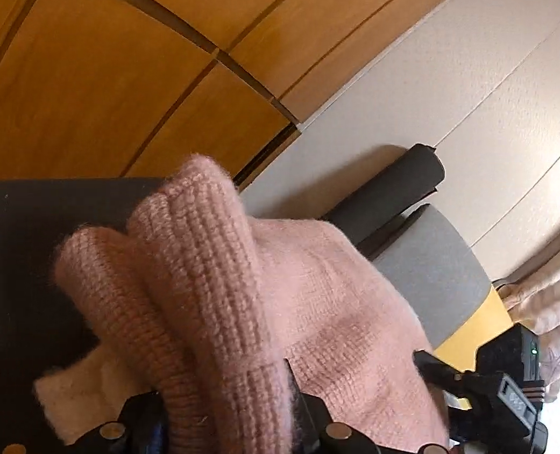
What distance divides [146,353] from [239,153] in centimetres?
87.8

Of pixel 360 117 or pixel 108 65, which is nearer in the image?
pixel 108 65

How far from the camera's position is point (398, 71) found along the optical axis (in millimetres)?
1167

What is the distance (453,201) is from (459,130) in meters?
0.286

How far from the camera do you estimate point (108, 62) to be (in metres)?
0.347

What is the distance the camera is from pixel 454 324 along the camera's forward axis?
0.969 metres

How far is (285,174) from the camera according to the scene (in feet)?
4.378

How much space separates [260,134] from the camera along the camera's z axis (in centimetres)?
92.2

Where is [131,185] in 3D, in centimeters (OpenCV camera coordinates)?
(-15.6, -4.8, 32.7)

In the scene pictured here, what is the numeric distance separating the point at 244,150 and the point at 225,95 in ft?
0.973

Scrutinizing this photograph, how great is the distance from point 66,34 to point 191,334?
36.5 centimetres

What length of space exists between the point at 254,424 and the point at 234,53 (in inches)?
23.34

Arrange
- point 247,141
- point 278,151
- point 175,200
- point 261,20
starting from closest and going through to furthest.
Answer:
point 175,200, point 261,20, point 247,141, point 278,151

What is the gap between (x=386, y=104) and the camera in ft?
3.944

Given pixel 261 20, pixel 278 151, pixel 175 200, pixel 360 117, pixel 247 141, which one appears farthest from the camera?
pixel 360 117

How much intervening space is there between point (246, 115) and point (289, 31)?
245 mm

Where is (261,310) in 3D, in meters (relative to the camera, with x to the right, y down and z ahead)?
(-0.004, 0.020, 0.080)

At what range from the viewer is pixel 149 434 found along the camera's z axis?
0.065m

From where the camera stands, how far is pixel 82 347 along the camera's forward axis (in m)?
0.156

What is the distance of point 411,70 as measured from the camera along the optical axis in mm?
1154

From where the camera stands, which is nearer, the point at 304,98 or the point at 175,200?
the point at 175,200

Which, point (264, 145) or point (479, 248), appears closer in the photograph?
point (264, 145)

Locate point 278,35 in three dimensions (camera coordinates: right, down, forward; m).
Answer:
(0.013, -0.385, 0.582)
